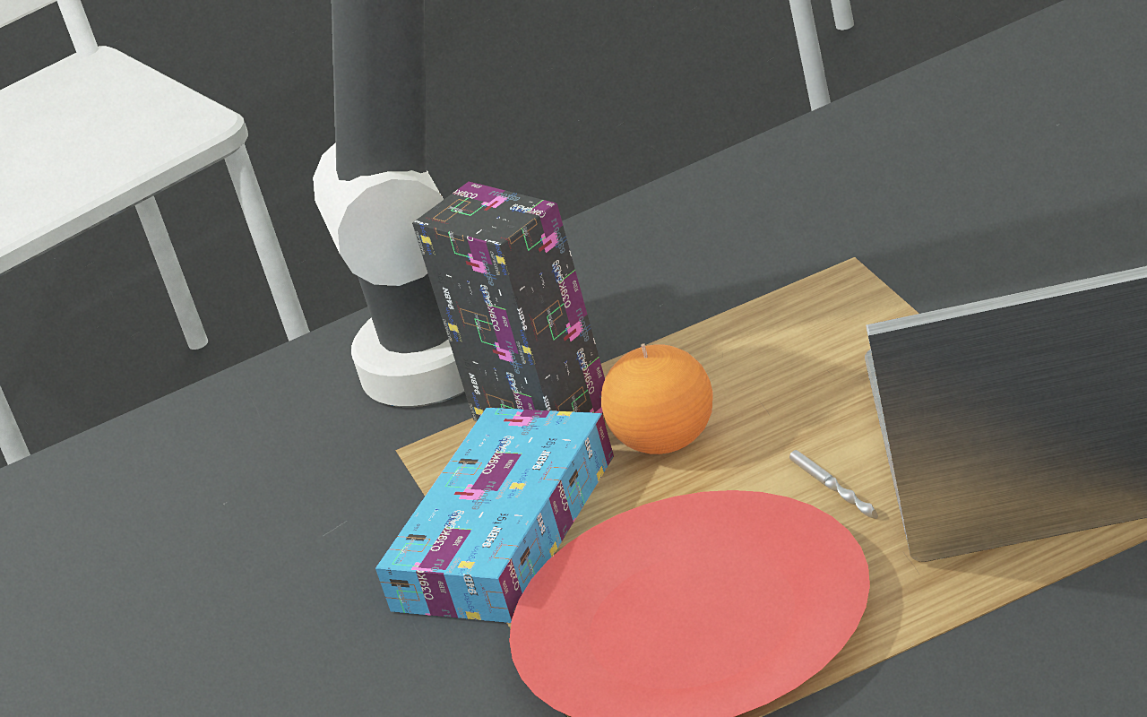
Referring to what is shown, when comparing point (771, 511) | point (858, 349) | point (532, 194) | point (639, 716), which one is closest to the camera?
point (639, 716)

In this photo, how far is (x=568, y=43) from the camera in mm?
3918

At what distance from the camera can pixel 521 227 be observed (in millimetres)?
1614

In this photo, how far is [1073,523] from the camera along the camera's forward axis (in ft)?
4.853

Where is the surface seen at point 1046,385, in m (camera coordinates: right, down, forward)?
(0.268, 0.016, 1.380)

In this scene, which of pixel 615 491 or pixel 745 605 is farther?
pixel 615 491

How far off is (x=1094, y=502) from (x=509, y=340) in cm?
41.7

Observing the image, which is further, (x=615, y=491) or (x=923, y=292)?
(x=923, y=292)

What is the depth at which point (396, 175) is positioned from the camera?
1.696 m

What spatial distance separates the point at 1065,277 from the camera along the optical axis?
1.723m

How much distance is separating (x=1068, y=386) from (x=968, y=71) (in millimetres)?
680

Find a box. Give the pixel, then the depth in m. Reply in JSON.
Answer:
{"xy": [495, 513], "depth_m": 1.577}

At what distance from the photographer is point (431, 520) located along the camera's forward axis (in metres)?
1.588

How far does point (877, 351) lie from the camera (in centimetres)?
134.5

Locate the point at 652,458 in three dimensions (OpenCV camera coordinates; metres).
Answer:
(0.054, 0.068, 1.655)

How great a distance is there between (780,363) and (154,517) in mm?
460

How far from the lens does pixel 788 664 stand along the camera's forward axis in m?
1.428

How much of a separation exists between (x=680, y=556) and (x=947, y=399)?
246mm
